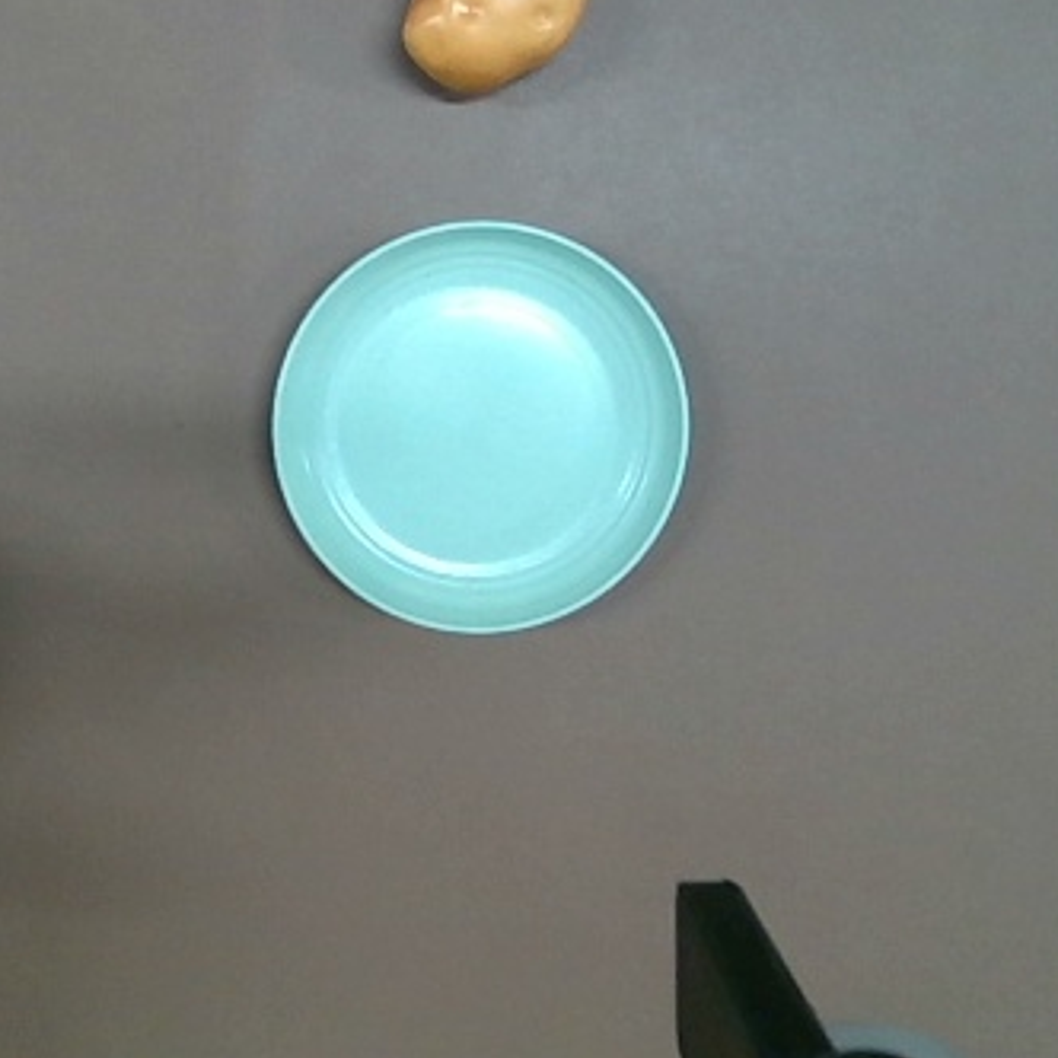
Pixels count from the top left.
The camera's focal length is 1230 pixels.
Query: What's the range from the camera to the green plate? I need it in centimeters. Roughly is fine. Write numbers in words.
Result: sixty centimetres
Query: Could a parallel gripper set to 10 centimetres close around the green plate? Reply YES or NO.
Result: NO
